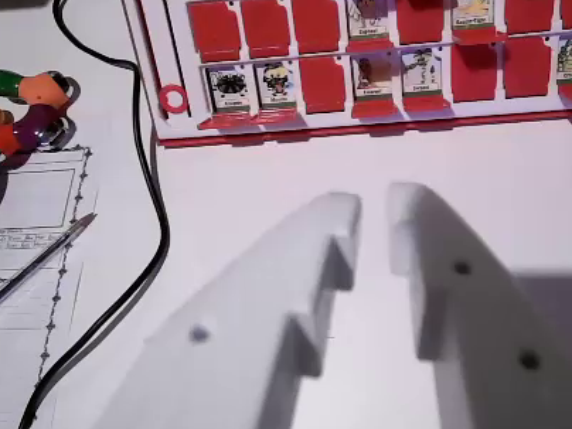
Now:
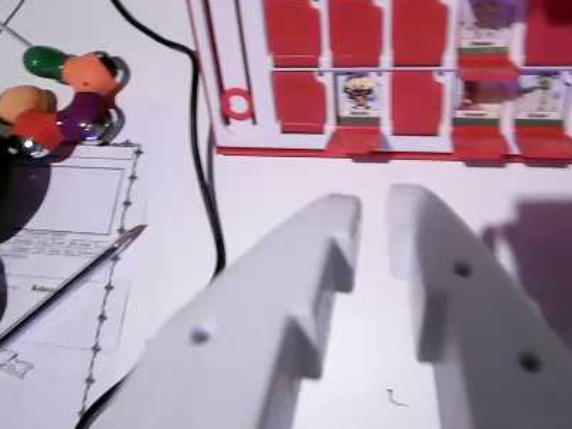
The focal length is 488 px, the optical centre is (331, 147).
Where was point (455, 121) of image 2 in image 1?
[356, 98]
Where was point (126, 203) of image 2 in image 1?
[78, 197]
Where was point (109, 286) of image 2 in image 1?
[63, 270]
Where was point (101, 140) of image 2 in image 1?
[53, 146]
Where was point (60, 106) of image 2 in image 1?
[16, 119]
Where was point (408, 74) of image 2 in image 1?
[312, 60]
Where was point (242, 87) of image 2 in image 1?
[177, 83]
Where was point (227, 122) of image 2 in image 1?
[165, 116]
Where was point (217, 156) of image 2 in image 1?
[158, 148]
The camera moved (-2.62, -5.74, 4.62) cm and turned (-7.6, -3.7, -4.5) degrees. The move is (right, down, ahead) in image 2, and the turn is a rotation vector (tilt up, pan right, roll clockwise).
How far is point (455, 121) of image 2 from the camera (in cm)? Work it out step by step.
Same point in image 1: (356, 98)
Lens distortion: small
With the camera's turn undone = (356, 98) rotated by (7.6, 3.7, 4.5) degrees = (395, 34)
Shift in y = 34 − 121 = -87 px
Pixels from centre = 34 − 147 = -113 px
Depth = (focal length × move down − pixels from centre × move ahead) / shift = (488 × (-5.74) − (-113) × 4.62) / (-87) = (-2801.12 − (-522.06)) / (-87) = -2279.06 / (-87) = 26.2 cm
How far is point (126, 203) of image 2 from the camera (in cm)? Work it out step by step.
Same point in image 1: (78, 197)
Lens distortion: small
With the camera's turn undone = (78, 197) rotated by (7.6, 3.7, 4.5) degrees = (117, 113)
Shift in y = 113 − 203 = -90 px
Pixels from centre = 113 − 147 = -34 px
Depth = (focal length × move down − pixels from centre × move ahead) / shift = (488 × (-5.74) − (-34) × 4.62) / (-90) = (-2801.12 − (-157.08)) / (-90) = -2644.04 / (-90) = 29.4 cm
